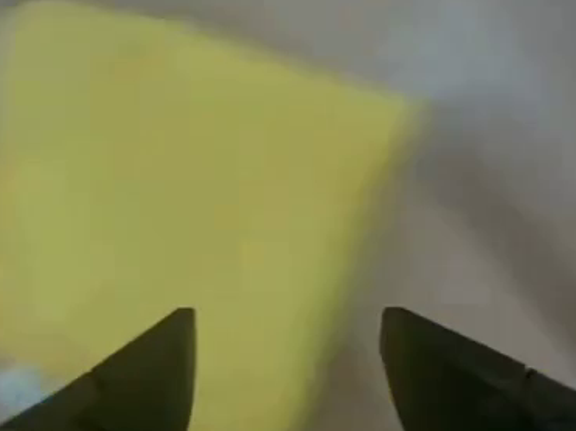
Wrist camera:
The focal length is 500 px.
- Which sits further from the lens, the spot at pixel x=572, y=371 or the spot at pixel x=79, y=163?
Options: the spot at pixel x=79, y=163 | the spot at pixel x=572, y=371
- the spot at pixel x=79, y=163
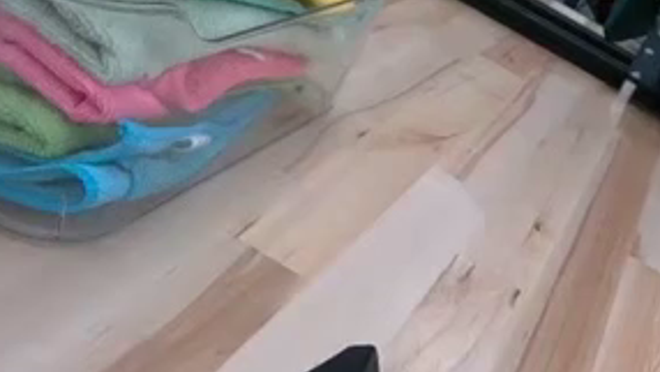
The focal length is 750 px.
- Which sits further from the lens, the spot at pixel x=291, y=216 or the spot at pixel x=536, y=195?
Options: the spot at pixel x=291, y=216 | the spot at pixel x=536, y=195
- the spot at pixel x=536, y=195
